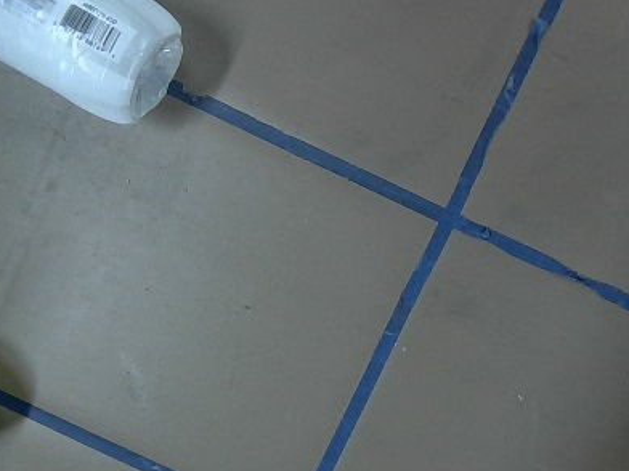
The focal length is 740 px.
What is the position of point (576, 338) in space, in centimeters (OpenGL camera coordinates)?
(17.0, -6.7, -46.9)

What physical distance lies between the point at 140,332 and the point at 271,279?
3.76 inches

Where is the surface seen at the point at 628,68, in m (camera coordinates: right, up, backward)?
(0.195, 0.104, -0.454)

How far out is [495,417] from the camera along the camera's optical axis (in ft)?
1.57

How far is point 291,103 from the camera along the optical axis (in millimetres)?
477

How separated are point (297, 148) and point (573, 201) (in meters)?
0.18

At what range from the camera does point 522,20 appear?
45.9 cm

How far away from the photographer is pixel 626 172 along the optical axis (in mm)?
458

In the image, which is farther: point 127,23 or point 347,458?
point 347,458

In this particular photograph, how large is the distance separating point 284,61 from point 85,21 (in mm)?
122

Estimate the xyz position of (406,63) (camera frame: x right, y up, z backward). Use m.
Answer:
(0.058, 0.108, -0.468)

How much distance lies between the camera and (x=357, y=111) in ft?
1.55

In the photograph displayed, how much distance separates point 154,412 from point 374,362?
0.15 metres

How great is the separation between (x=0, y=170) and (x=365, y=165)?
239mm

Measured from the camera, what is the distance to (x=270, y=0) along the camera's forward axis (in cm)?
47.4

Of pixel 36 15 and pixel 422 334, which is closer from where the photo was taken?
pixel 36 15

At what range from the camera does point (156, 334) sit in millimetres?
498

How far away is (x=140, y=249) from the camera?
49.4 centimetres

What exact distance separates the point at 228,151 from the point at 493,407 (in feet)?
0.79

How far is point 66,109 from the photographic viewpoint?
49.3cm
